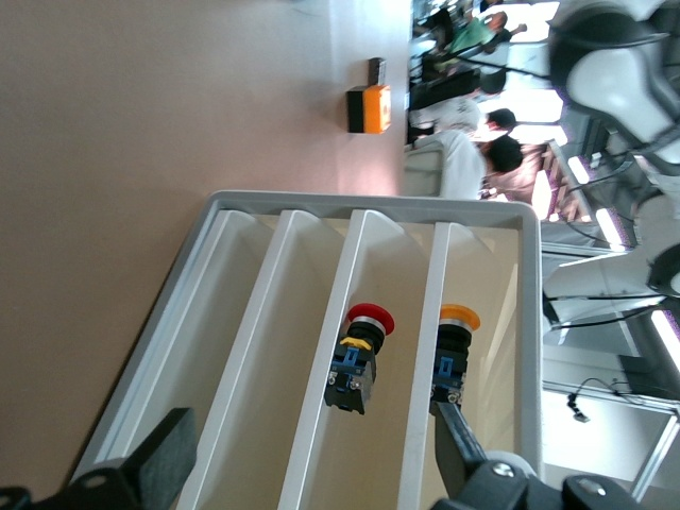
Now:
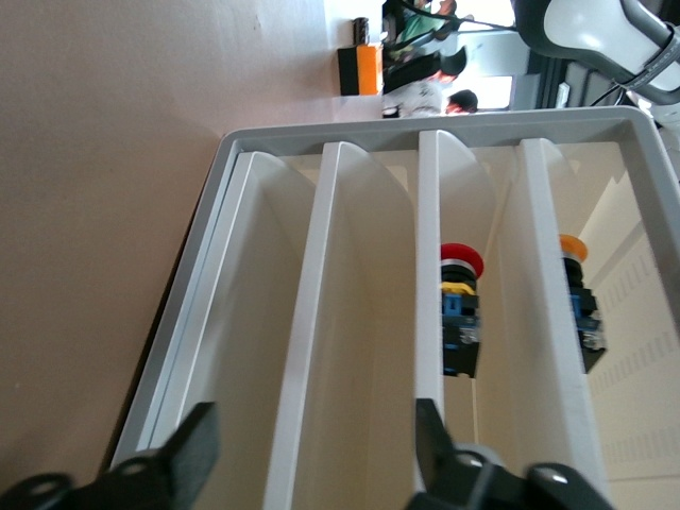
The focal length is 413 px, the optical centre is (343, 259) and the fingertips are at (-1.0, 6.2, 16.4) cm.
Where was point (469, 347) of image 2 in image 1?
[352, 392]
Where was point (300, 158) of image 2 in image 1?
[268, 216]
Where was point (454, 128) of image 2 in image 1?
[384, 207]
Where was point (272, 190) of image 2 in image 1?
[247, 236]
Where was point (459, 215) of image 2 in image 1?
[393, 274]
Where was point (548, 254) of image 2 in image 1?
[427, 325]
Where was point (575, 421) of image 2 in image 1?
[410, 459]
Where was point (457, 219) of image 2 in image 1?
[391, 277]
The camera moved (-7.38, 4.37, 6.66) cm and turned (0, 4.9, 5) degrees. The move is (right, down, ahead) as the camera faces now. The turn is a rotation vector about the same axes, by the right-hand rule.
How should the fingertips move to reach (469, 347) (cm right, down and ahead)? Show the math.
In image 1: (352, 392)
Lens distortion: small
Without the rotation = (352, 392) rotated by (0, -4.9, -5) degrees = (328, 392)
Parallax in x = 328 - 469 = -141 px
Pixels from centre = 328 - 343 = -15 px
Depth = (focal length · move right - pixels from centre · move ahead) / parallax = (413 · (-7.38) - (-15) · 6.66) / (-141) = (-3047.94 - (-99.9)) / (-141) = -2948.04 / (-141) = 20.9 cm
Right of the camera = (x - centre x) · depth / focal length = (469 - 343) · 20.9 / 413 = 6.4 cm
Down from the camera = (y - centre y) · depth / focal length = (347 - 259) · 20.9 / 413 = 4.5 cm
Offset = (right, down, depth) - fingertips = (6.4, 4.5, 20.9) - (-1.0, 6.2, 16.4) = (7.4, -1.7, 4.5) cm
If I closed now, would that point be between the fingertips? no
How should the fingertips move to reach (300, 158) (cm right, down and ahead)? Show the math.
In image 1: (268, 216)
Lens distortion: small
Without the rotation = (268, 216) rotated by (0, -4.9, -5) degrees = (227, 224)
Parallax in x = 227 - 300 = -73 px
Pixels from centre = 227 - 343 = -116 px
Depth = (focal length · move right - pixels from centre · move ahead) / parallax = (413 · (-7.38) - (-116) · 6.66) / (-73) = (-3047.94 - (-772.56)) / (-73) = -2275.38 / (-73) = 31.2 cm
Right of the camera = (x - centre x) · depth / focal length = (300 - 343) · 31.2 / 413 = -3.2 cm
Down from the camera = (y - centre y) · depth / focal length = (158 - 259) · 31.2 / 413 = -7.6 cm
Offset = (right, down, depth) - fingertips = (-3.2, -7.6, 31.2) - (-1.0, 6.2, 16.4) = (-2.2, -13.8, 14.8) cm
If I closed now, would that point be between the fingertips? no
